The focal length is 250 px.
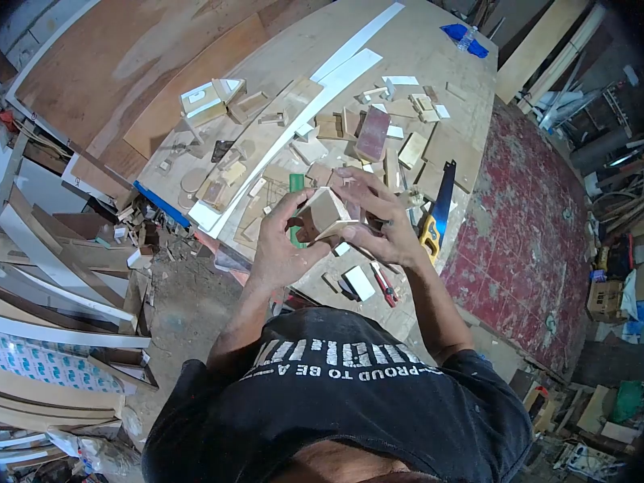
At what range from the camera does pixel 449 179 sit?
83.6 centimetres

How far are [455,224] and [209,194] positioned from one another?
86.0 cm

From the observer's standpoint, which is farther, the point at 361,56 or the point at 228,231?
the point at 361,56

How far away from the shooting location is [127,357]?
114.2 cm

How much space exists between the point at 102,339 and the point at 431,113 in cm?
220.8

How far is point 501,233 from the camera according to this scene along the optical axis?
1.58m

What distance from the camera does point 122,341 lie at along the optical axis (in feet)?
3.67

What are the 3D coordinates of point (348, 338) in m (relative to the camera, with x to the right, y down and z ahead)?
(0.041, 0.145, 0.353)

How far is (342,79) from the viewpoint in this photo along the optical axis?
847 mm

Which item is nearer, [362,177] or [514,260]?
[362,177]

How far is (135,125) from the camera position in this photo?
2.963ft

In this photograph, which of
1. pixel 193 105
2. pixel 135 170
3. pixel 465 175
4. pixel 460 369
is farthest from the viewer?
pixel 135 170

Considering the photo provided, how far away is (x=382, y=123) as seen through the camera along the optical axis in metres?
0.81

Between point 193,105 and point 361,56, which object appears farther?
point 361,56

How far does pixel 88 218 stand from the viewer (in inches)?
39.48

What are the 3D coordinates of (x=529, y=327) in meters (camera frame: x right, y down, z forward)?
(1.850, 0.733, 1.504)

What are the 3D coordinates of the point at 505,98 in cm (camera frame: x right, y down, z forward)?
(192.9, -150.0, 171.6)

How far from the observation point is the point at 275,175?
0.78 m

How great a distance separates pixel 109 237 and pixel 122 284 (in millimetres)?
360

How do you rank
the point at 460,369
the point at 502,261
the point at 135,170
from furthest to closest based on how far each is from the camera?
the point at 502,261
the point at 135,170
the point at 460,369

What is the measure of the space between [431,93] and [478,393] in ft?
3.77

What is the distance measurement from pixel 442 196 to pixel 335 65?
701mm

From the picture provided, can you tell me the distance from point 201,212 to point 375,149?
0.61m
